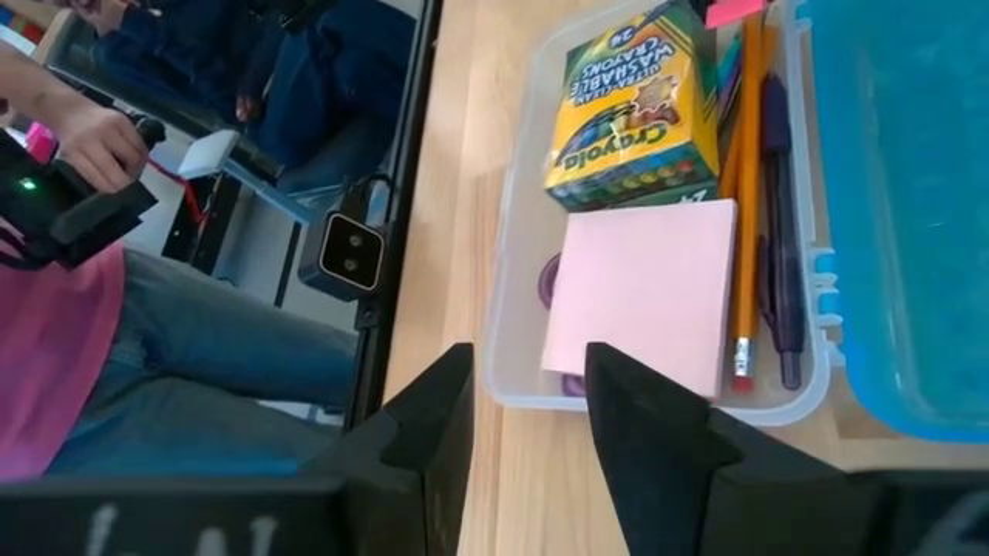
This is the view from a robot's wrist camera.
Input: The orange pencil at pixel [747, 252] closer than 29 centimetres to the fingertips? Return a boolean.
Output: true
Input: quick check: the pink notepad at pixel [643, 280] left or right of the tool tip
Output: right
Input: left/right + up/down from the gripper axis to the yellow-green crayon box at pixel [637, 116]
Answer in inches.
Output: right by 2.1 and up by 1.8
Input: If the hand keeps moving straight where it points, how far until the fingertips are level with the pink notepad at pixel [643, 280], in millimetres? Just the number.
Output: 100
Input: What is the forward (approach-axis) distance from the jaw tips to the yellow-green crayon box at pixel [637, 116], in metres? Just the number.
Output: 0.134
